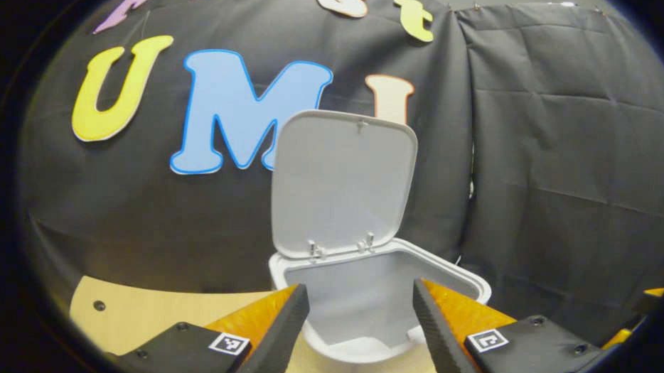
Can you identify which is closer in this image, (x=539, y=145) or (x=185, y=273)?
(x=185, y=273)

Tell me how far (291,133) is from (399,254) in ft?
0.94

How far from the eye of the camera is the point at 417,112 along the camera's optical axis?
0.83 metres

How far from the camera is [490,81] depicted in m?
0.78

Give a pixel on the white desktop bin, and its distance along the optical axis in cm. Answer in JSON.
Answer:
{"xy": [379, 292], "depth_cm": 40.4}

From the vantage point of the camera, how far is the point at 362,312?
408 mm

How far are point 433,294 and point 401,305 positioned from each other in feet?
1.06

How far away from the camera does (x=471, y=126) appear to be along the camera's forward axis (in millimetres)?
871

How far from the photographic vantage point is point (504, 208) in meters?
0.73

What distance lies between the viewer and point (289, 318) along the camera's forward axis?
106 mm

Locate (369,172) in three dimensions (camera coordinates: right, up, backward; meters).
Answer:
(0.057, 0.025, -0.343)

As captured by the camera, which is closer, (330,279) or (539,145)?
(330,279)

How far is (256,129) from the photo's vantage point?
0.56 metres

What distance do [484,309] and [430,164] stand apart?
84.3cm

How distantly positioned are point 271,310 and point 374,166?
0.28 m

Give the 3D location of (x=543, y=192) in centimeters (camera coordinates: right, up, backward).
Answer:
(79.3, -3.1, -58.3)

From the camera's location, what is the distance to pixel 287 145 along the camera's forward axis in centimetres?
27.3

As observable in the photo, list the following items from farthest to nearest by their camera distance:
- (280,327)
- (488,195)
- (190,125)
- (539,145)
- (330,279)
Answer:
(488,195) > (539,145) > (190,125) > (330,279) > (280,327)
